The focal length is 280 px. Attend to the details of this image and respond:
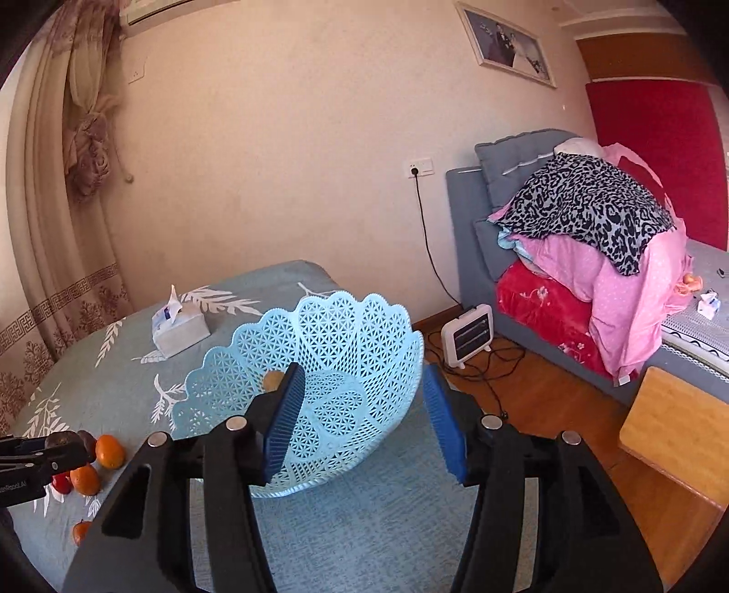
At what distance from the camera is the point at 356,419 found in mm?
209

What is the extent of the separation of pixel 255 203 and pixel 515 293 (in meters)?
1.253

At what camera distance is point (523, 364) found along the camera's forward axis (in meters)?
1.159

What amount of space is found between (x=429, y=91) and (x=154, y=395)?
67.61 inches

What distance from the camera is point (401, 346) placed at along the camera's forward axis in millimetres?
217

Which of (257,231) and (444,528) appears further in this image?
(257,231)

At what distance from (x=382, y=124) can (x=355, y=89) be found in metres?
0.235

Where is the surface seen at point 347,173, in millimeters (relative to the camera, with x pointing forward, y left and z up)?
(1216, 64, 587)

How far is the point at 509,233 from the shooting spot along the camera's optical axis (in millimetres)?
1194

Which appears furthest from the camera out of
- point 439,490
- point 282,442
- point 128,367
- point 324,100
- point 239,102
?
point 324,100

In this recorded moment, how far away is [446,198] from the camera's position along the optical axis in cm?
143.8

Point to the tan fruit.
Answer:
(274, 379)

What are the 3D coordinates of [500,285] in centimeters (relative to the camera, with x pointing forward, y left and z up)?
(127.9, -69.5, 6.8)

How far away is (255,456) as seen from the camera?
0.065m

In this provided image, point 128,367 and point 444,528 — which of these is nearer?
point 444,528

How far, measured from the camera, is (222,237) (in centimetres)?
109.7

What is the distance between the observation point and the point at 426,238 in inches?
57.61

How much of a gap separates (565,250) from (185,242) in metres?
1.603
